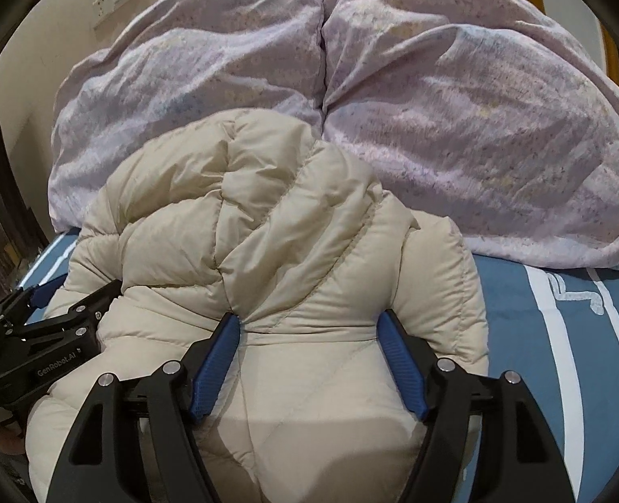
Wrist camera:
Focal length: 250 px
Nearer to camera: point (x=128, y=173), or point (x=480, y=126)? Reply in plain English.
Point (x=128, y=173) is closer.

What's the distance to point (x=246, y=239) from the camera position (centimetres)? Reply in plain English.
About 10.3 centimeters.

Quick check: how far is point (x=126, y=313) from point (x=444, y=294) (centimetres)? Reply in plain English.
roughly 15.3 centimeters

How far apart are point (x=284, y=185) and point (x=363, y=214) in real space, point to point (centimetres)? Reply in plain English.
My estimate is 3.7 centimeters.

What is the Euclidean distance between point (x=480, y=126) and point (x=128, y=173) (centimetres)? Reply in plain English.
That's roughly 26.1 centimeters.

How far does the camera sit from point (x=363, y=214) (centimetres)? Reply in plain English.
It's about 10.5 centimeters away.

